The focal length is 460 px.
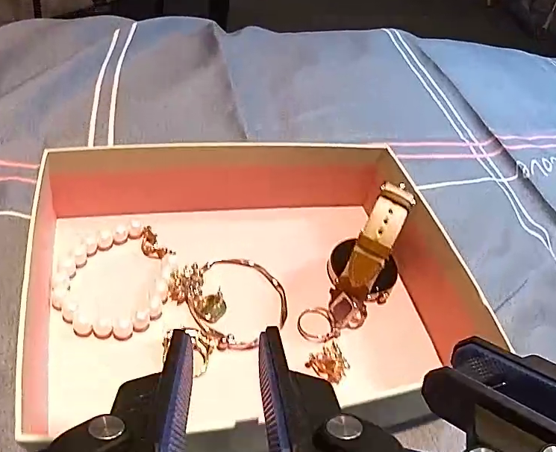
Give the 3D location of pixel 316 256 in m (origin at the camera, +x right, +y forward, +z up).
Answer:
(0.022, 0.260, -0.017)

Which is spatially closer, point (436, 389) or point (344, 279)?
point (436, 389)

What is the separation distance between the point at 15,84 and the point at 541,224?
1.368ft

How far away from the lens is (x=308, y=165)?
0.262 m

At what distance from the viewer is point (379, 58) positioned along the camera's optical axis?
43.6 centimetres

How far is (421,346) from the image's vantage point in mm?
231

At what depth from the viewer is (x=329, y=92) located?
376 millimetres

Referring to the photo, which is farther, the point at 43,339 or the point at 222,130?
the point at 222,130

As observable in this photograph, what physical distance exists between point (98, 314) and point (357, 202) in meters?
0.172

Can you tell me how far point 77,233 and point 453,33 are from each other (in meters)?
2.145

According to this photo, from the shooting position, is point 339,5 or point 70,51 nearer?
point 70,51

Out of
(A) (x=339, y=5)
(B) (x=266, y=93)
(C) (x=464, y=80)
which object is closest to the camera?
(B) (x=266, y=93)

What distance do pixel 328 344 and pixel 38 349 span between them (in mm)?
135

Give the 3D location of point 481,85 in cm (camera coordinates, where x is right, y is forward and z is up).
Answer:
(22.3, 44.5, 14.9)

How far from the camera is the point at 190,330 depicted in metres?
0.208

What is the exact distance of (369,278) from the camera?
21.5 centimetres

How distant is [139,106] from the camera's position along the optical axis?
31.5cm

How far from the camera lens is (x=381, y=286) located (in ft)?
0.806

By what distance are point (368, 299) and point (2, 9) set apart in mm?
1154

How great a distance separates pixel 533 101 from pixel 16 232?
0.514m

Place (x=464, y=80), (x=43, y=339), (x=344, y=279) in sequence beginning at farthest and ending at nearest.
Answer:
1. (x=464, y=80)
2. (x=344, y=279)
3. (x=43, y=339)

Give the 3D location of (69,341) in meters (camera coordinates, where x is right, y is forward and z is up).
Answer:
(-0.094, 0.190, -0.054)

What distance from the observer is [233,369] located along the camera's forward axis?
202mm
